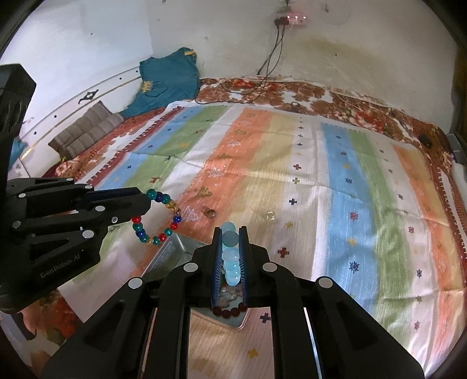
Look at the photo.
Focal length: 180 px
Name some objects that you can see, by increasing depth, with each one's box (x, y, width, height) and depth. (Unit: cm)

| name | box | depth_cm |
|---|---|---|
| metal tray | [142, 233, 107, 96] | 26.3 |
| teal pillow | [121, 48, 79, 70] | 84.1 |

